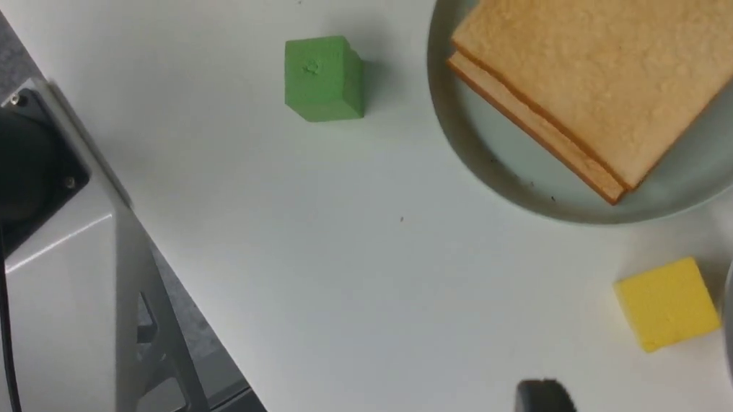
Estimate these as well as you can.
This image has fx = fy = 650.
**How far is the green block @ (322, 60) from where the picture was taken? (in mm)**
354

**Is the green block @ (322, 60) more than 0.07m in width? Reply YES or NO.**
NO

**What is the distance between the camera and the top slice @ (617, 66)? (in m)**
0.302

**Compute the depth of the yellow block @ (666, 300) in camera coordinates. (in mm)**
300

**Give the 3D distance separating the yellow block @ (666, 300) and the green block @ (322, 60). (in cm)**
21.4

